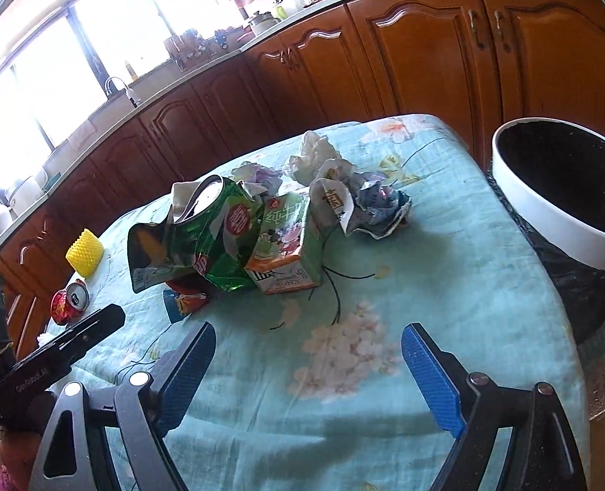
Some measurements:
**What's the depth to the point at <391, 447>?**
8.8cm.

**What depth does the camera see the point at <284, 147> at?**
39.5cm.

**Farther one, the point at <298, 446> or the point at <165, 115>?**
The point at <165, 115>.

